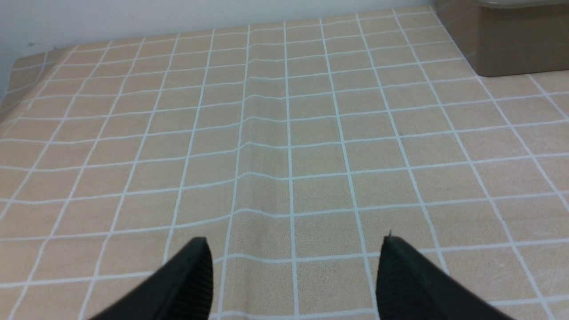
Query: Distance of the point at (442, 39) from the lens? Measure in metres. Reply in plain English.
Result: Approximately 0.471 m.
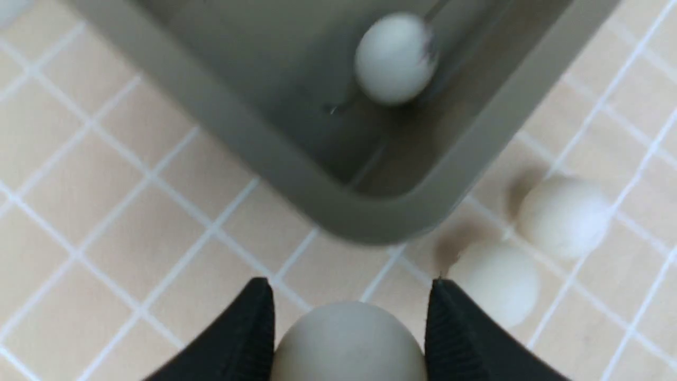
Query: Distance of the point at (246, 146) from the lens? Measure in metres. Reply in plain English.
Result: Approximately 0.155 m.
